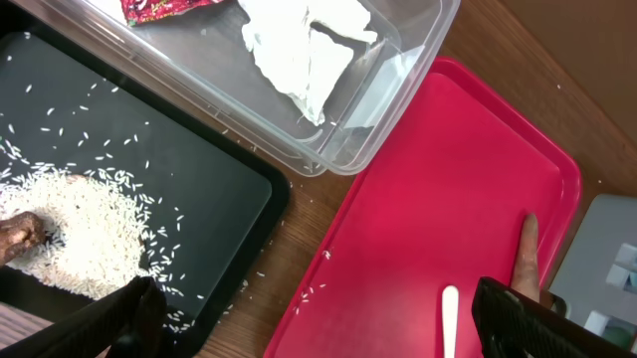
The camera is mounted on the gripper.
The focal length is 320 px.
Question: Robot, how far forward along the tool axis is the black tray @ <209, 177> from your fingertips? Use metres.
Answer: About 0.199 metres.

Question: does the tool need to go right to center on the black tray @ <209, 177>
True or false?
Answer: false

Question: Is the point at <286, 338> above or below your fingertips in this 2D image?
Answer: Below.

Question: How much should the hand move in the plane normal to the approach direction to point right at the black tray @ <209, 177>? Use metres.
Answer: Left 0.102 metres, down 0.058 metres.

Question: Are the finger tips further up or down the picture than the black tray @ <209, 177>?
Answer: Down.

